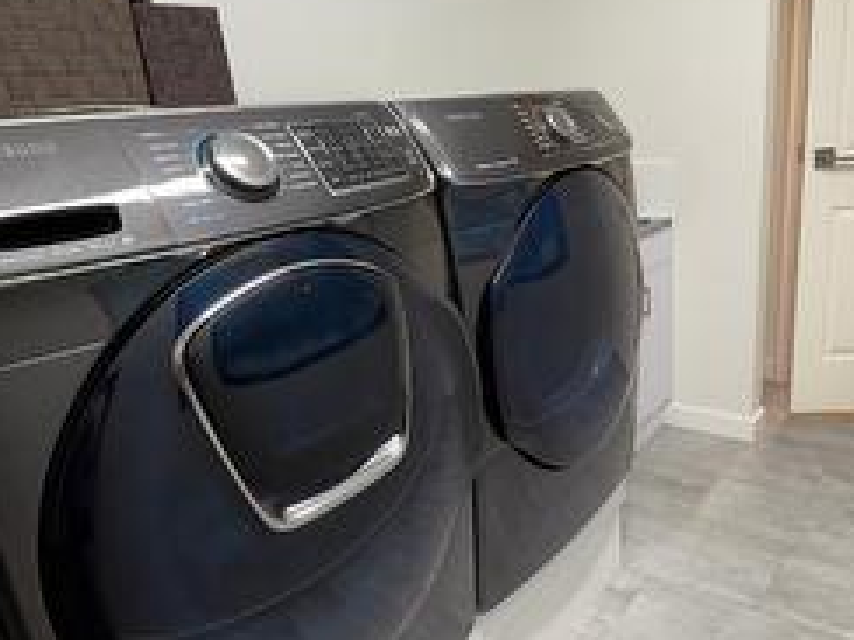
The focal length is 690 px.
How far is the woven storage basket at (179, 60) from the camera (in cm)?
110.8
